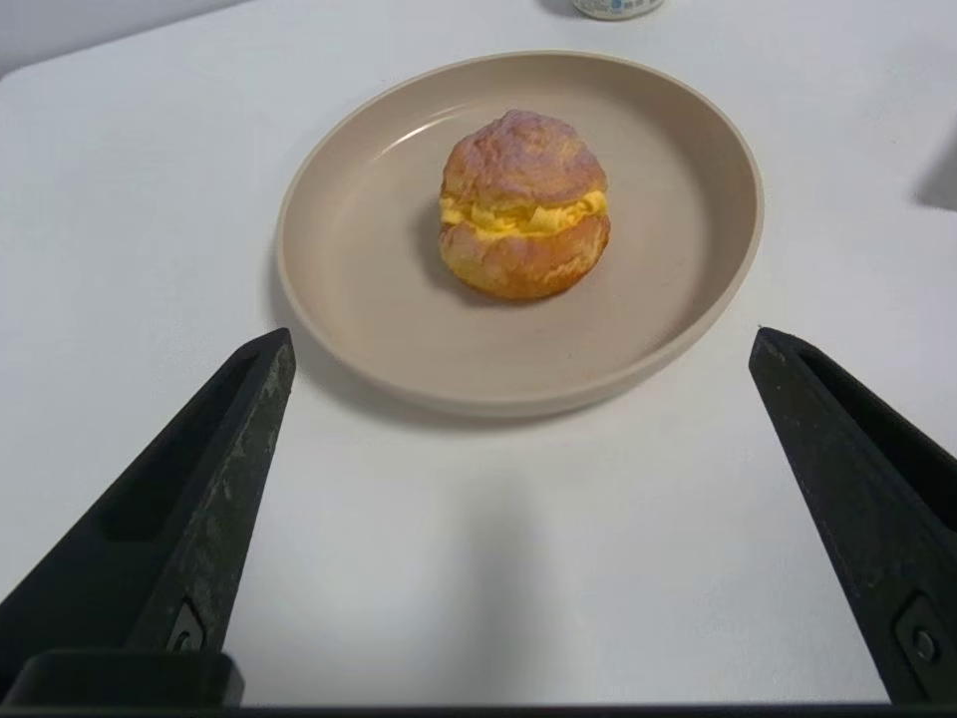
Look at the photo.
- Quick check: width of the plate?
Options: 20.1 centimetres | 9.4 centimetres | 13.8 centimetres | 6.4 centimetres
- 20.1 centimetres
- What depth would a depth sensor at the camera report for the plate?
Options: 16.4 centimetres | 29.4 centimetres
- 29.4 centimetres
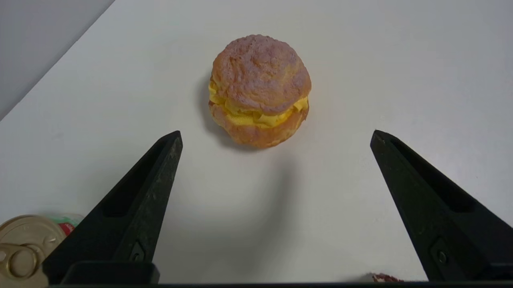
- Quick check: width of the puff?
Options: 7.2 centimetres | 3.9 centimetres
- 7.2 centimetres
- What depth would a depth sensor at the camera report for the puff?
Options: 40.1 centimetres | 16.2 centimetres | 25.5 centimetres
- 16.2 centimetres
